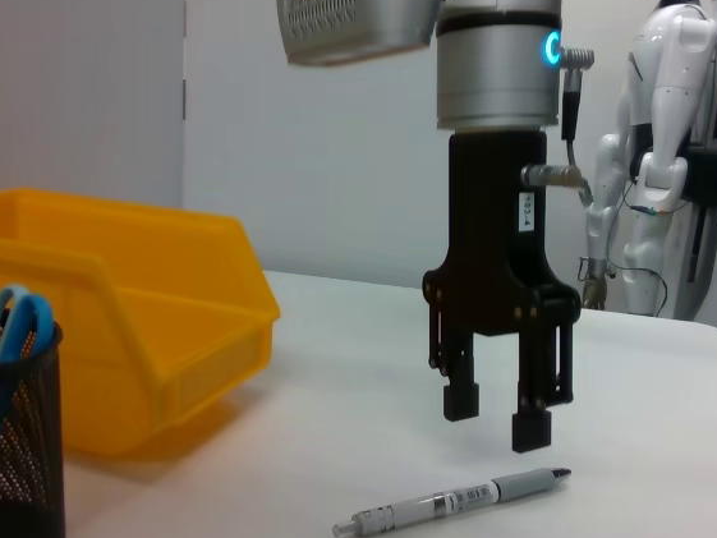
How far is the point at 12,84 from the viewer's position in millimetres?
602

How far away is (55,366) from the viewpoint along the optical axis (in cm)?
32.7

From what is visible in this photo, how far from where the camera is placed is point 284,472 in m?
0.437

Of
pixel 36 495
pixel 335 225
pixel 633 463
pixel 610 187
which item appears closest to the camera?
pixel 36 495

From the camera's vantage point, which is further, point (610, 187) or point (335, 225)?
point (610, 187)

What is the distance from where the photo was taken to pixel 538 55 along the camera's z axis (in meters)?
0.331

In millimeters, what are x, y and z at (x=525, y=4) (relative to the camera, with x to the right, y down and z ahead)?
(69, -109, 324)

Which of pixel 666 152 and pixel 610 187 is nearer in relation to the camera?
pixel 666 152

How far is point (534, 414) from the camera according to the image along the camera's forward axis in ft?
1.210

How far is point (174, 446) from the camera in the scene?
1.509ft

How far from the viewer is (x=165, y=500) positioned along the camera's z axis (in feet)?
1.322

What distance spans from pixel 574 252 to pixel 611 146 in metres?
0.408

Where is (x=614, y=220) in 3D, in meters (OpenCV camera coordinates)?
(0.741, -0.141, 2.269)

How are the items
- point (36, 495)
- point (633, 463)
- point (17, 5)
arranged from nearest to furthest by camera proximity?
point (36, 495) < point (633, 463) < point (17, 5)

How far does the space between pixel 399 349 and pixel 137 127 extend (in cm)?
36.6

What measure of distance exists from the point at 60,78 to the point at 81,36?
0.160 ft

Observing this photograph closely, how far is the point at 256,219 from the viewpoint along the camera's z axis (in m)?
0.896

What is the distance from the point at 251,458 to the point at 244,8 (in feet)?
1.847

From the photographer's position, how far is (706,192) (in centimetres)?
185.5

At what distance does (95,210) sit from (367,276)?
0.390m

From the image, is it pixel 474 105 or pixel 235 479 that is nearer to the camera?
pixel 474 105

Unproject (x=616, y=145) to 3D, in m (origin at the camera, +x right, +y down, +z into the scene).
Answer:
(0.728, -0.350, 2.212)

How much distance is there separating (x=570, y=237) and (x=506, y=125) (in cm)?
225.1
